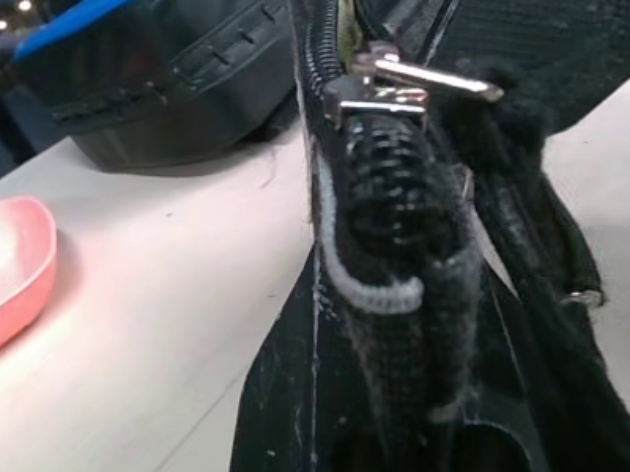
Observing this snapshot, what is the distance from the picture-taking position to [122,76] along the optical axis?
0.37m

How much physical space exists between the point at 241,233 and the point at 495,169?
25.9cm

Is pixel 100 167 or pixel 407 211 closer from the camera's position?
pixel 407 211

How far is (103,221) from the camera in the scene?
15.75 inches

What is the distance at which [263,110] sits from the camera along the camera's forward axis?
1.220ft

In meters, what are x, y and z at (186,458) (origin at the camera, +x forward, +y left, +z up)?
(0.210, 0.042, -0.074)

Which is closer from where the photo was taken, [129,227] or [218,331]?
[218,331]

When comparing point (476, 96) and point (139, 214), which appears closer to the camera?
point (476, 96)

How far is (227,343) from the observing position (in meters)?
0.25

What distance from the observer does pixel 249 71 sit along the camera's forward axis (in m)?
0.36

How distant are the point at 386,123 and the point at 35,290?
281 millimetres

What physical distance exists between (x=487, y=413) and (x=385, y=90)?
0.115 feet

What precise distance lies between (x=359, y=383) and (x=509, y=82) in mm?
40

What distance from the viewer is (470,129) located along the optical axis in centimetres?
7.0

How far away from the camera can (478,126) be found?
0.07 metres

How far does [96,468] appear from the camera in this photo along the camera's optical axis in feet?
0.72

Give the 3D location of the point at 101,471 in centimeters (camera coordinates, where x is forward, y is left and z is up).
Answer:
(21.9, 7.4, -8.1)

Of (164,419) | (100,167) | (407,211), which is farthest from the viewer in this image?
(100,167)

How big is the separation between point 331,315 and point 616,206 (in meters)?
0.20

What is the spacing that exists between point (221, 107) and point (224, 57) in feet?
0.10

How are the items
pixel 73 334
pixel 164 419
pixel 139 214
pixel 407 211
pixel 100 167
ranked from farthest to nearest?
pixel 100 167, pixel 139 214, pixel 73 334, pixel 164 419, pixel 407 211

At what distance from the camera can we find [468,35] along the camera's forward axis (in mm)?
87

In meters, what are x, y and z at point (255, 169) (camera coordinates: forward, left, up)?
(0.382, 0.036, 0.041)
